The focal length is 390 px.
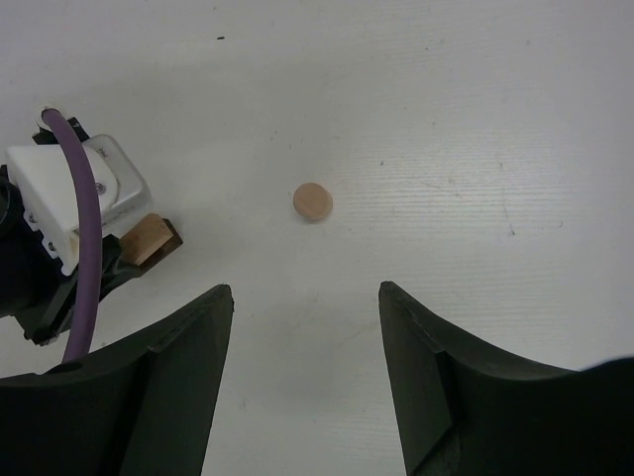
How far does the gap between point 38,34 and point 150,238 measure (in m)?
0.27

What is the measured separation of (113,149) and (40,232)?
6.9 centimetres

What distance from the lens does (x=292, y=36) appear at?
1.178ft

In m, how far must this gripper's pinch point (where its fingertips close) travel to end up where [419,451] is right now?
0.07

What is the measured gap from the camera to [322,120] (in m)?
0.35

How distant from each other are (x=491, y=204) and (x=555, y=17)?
6.41 inches

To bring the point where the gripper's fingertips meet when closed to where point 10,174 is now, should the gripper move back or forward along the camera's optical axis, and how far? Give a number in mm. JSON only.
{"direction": "forward", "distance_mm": 49}

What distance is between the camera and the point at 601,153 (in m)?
0.31

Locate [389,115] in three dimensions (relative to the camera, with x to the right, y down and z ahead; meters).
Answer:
(0.062, -0.110, 0.342)

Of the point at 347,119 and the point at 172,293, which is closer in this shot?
the point at 347,119

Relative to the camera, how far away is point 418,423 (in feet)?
0.30

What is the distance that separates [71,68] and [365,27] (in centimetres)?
30.1

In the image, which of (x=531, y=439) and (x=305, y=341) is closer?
(x=531, y=439)

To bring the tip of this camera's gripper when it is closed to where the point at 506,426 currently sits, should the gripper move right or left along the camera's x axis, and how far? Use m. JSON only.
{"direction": "right", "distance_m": 0.031}

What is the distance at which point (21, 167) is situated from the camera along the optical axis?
0.592 feet

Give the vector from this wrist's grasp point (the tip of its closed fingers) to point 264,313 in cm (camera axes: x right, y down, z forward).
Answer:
(-4.5, 4.8, 21.0)

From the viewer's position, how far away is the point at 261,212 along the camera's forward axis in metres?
0.36

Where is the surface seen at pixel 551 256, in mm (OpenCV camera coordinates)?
(190, 13, 317)

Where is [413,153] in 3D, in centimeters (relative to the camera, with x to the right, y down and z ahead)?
(8.2, -7.6, 33.8)

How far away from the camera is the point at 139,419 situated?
7.3 cm

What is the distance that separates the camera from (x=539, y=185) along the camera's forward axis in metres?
0.32

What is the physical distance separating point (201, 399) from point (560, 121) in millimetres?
342

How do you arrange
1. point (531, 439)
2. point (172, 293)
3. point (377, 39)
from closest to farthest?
point (531, 439) < point (377, 39) < point (172, 293)

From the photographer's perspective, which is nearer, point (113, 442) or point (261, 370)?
point (113, 442)

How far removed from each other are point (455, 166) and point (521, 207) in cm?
6.4

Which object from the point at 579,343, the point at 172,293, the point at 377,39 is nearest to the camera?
the point at 579,343

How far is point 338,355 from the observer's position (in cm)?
34.6
